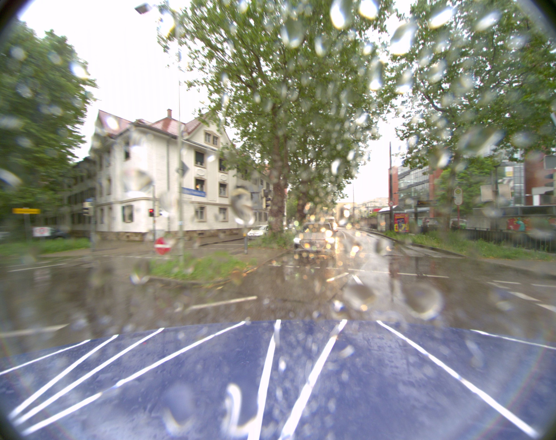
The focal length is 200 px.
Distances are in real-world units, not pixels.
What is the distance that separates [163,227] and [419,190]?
178 ft

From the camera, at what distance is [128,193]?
60.2ft

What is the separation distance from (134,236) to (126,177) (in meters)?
5.96

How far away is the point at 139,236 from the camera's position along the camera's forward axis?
55.5ft

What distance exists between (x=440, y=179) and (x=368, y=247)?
3683 centimetres

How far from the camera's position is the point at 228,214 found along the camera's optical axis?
79.5ft

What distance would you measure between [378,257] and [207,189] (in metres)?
18.5

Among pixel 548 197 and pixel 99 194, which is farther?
pixel 99 194

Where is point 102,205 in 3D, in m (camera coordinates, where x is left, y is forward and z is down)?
(19.52, 21.56, -1.80)

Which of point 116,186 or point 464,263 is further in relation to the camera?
point 116,186

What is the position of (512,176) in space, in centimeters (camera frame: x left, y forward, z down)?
(-4037, 3369, -781)

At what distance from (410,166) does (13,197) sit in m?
28.3

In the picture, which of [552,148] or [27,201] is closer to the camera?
[552,148]

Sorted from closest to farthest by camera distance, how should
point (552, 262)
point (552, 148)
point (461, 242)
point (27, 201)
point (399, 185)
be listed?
point (552, 148) → point (552, 262) → point (461, 242) → point (27, 201) → point (399, 185)

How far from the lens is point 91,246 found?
14200mm

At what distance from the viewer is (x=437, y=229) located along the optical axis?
48.6ft

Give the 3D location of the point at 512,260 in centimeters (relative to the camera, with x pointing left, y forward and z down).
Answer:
(-949, 795, 157)

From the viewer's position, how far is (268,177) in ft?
119

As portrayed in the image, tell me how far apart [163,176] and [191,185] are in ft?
8.36

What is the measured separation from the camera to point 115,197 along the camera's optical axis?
63.6ft

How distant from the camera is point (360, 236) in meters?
22.0

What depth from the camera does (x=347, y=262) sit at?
8093 millimetres

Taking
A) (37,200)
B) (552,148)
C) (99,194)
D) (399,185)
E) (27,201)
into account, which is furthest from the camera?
(399,185)
